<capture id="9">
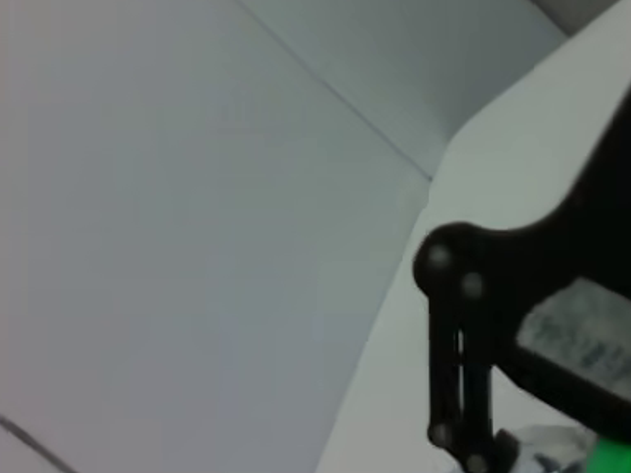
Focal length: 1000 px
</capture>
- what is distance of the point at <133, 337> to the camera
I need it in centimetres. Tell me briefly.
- Estimated at 60.1cm.
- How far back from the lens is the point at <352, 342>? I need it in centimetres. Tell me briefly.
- Maybe 70.3cm.
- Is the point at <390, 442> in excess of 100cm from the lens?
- No
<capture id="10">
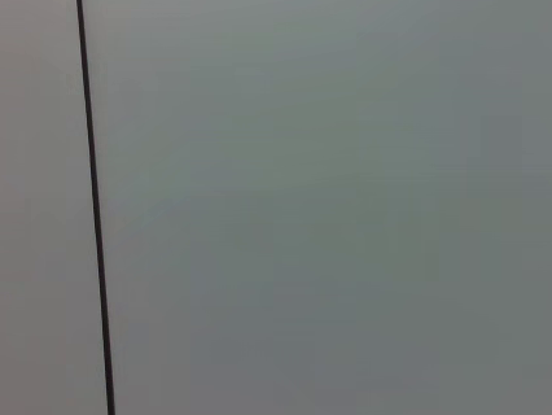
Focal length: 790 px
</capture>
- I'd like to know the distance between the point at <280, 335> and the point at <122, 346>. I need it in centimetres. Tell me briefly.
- approx 9.5cm
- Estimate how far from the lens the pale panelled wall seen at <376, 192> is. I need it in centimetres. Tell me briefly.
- Close to 53.3cm.
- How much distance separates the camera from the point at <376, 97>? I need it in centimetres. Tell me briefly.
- 56.1cm from the camera.
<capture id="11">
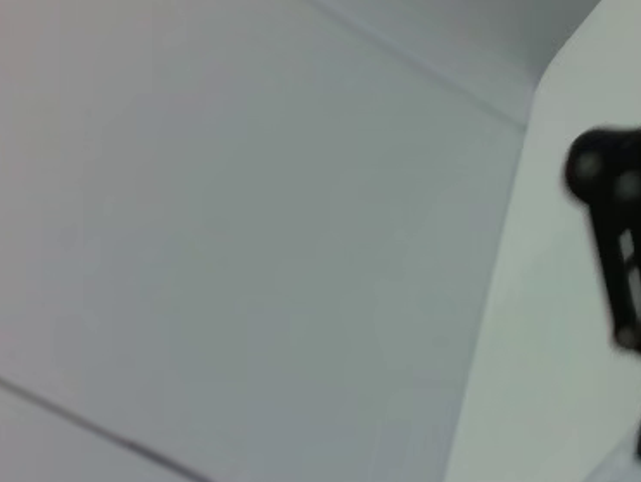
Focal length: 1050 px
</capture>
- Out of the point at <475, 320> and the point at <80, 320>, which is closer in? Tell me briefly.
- The point at <80, 320>, by the look of it.
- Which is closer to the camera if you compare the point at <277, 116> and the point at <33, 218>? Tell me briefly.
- The point at <33, 218> is closer.
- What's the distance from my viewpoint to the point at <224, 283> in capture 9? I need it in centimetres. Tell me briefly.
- 65.3cm from the camera.
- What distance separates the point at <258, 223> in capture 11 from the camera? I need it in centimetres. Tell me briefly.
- Depth: 64.5cm.
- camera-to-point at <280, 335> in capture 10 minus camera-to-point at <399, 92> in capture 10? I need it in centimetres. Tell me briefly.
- Something like -8.0cm.
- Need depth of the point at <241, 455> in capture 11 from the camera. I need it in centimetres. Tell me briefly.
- Around 57.5cm.
